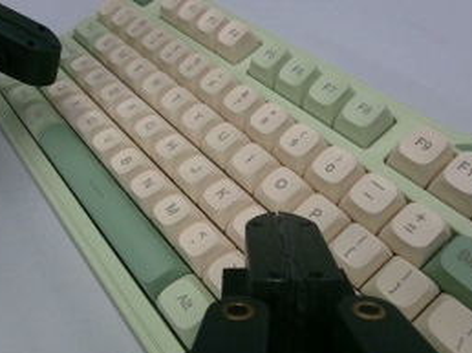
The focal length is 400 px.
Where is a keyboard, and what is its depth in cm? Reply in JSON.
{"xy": [196, 128], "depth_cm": 18.0}
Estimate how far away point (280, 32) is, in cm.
26.1
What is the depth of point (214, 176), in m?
0.166
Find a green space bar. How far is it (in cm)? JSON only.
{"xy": [152, 260], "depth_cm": 15.0}
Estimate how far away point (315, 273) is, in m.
0.073
